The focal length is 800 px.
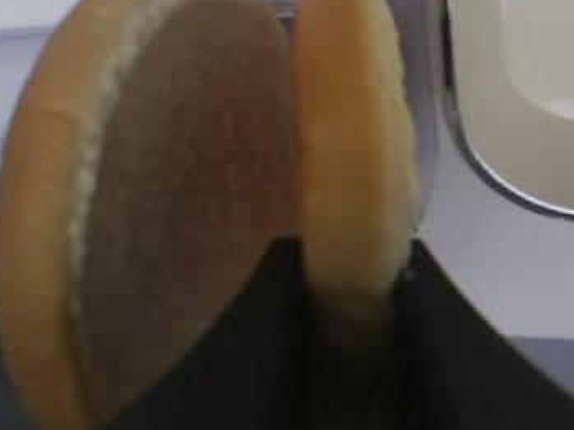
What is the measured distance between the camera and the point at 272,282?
103mm

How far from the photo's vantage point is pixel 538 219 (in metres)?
0.197

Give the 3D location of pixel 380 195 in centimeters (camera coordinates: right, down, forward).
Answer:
(1.2, -0.2, 10.1)

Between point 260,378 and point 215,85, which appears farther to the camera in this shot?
point 215,85

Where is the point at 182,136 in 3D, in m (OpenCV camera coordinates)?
(-0.017, -0.013, 0.133)

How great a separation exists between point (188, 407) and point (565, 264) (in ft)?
0.493

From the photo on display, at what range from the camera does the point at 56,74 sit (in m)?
0.114

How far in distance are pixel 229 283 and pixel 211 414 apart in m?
0.079

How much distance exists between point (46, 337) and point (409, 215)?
52 mm

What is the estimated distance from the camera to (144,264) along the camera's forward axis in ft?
0.419

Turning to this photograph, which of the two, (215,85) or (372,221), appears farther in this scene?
(215,85)

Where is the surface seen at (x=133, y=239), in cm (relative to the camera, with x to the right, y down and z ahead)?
(-2.3, 0.3, 12.4)

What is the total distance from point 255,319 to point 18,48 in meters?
0.138

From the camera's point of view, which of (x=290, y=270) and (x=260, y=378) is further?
(x=290, y=270)

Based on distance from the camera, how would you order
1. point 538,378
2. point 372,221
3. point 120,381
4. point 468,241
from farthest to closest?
point 468,241 > point 120,381 > point 372,221 > point 538,378

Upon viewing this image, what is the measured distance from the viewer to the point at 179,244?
5.39 inches

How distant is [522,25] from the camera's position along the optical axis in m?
0.166

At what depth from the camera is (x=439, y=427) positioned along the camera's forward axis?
0.074 metres

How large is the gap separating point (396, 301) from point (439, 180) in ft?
0.329

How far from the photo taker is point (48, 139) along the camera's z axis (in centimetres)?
11.2

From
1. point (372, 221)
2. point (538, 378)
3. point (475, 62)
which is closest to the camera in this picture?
point (538, 378)

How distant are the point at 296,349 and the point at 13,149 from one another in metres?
0.049

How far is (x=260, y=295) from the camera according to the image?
10.0 centimetres
